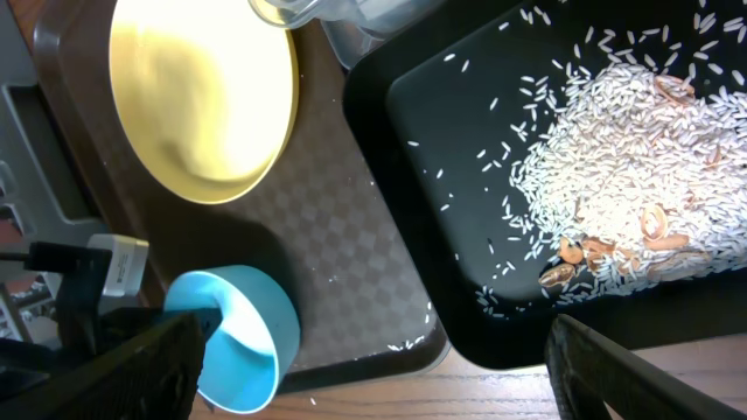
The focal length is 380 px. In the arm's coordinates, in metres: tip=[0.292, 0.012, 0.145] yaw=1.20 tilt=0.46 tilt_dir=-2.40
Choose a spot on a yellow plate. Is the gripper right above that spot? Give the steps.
Yellow plate: at (203, 69)
Spot straight below the gripper: (475, 212)
Gap right in the image ≈ -0.213 m
Gap up in the image ≈ 0.094 m
Image right, in the arm's axes = (cos(yaw), sin(yaw)) = (cos(1.20), sin(1.20)) = (0.362, 0.932)
Image up, in the arm's axes = (-sin(yaw), cos(yaw)) = (-0.932, 0.362)
Move = gap right × image right + gap up × image up = -0.213 × (0.362, 0.932) + 0.094 × (-0.932, 0.362) = (-0.165, -0.164) m
Goal = tip + move = (0.292, 0.012) + (-0.165, -0.164) = (0.127, -0.152) m
Length of the move = √((-0.165)² + (-0.164)²) = 0.233 m
Lined up (within 0.02 m)? 0.233 ≥ 0.02, so no
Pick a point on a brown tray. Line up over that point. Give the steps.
Brown tray: at (307, 228)
Spot straight below the gripper: (475, 212)
Gap right in the image ≈ -0.123 m
Gap up in the image ≈ -0.025 m
Image right, in the arm's axes = (cos(yaw), sin(yaw)) = (cos(1.20), sin(1.20)) = (0.362, 0.932)
Image up, in the arm's axes = (-sin(yaw), cos(yaw)) = (-0.932, 0.362)
Move = gap right × image right + gap up × image up = -0.123 × (0.362, 0.932) + (-0.025) × (-0.932, 0.362) = (-0.021, -0.124) m
Goal = tip + move = (0.292, 0.012) + (-0.021, -0.124) = (0.271, -0.112) m
Length of the move = √((-0.021)² + (-0.124)²) = 0.126 m
Already lined up (within 0.02 m)? 0.126 ≥ 0.02, so no
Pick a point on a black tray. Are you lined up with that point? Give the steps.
Black tray: at (416, 100)
Spot straight below the gripper: (475, 212)
Gap right in the image ≈ -0.039 m
Gap up in the image ≈ 0.067 m
Image right, in the arm's axes = (cos(yaw), sin(yaw)) = (cos(1.20), sin(1.20)) = (0.362, 0.932)
Image up, in the arm's axes = (-sin(yaw), cos(yaw)) = (-0.932, 0.362)
Move = gap right × image right + gap up × image up = -0.039 × (0.362, 0.932) + 0.067 × (-0.932, 0.362) = (-0.077, -0.012) m
Goal = tip + move = (0.292, 0.012) + (-0.077, -0.012) = (0.215, 0.000) m
Length of the move = √((-0.077)² + (-0.012)²) = 0.078 m
Lined up (within 0.02 m)? 0.078 ≥ 0.02, so no
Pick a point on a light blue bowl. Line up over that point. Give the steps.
Light blue bowl: at (252, 344)
Spot straight below the gripper: (475, 212)
Gap right in the image ≈ -0.188 m
Gap up in the image ≈ -0.144 m
Image right, in the arm's axes = (cos(yaw), sin(yaw)) = (cos(1.20), sin(1.20)) = (0.362, 0.932)
Image up, in the arm's axes = (-sin(yaw), cos(yaw)) = (-0.932, 0.362)
Move = gap right × image right + gap up × image up = -0.188 × (0.362, 0.932) + (-0.144) × (-0.932, 0.362) = (0.066, -0.227) m
Goal = tip + move = (0.292, 0.012) + (0.066, -0.227) = (0.358, -0.215) m
Length of the move = √(0.066² + (-0.227)²) = 0.236 m
Already lined up (within 0.02 m)? 0.236 ≥ 0.02, so no
